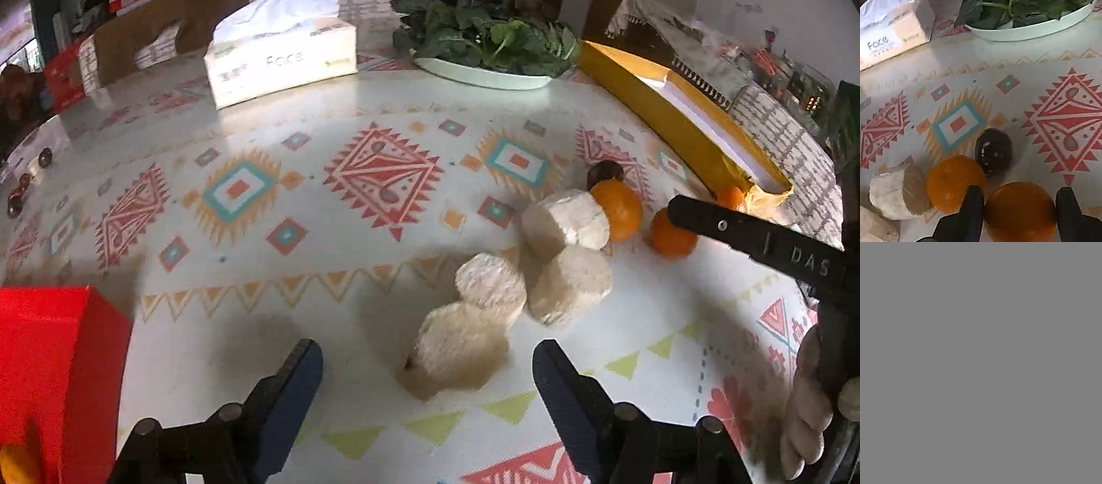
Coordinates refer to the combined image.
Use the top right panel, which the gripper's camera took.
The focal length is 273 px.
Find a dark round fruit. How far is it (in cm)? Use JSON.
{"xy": [993, 150], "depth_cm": 16.2}
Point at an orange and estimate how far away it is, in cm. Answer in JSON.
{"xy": [1020, 216], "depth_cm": 10.9}
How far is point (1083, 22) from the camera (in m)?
0.285
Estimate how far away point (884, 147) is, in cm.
23.1
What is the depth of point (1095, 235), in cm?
8.3
